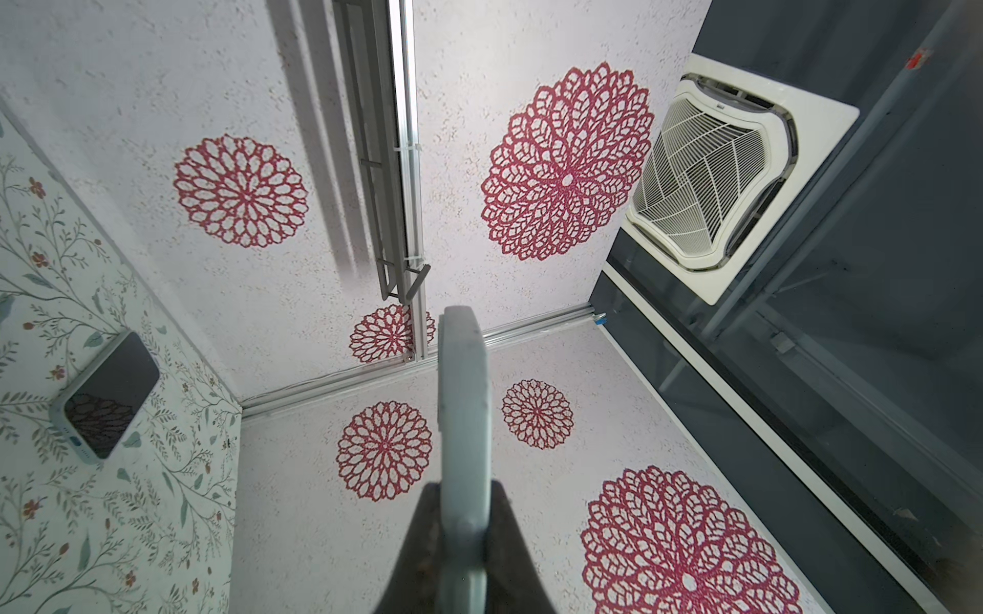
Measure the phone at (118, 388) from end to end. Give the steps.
Physical span: about 13.9 cm
Edge pixels: (69, 441), (150, 355)
Span in the image = sqrt((150 - 69)^2 + (441 - 355)^2) = 118 px
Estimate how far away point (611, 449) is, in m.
0.78
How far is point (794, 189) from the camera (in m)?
1.40
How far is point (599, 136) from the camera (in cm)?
66.0
